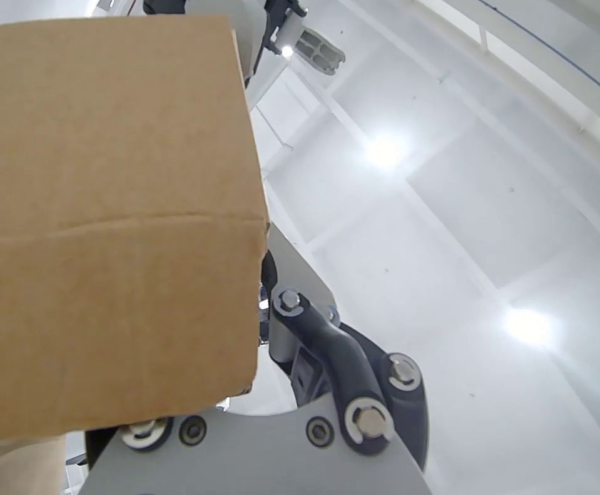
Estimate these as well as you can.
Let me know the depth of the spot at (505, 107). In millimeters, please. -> 3992 mm
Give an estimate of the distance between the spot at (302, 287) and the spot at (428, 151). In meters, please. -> 4.686 m
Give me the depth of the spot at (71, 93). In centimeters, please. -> 6.3 cm
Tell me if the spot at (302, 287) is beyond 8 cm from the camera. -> yep
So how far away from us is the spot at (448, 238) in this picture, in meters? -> 4.043 m
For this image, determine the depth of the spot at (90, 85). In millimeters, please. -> 65 mm
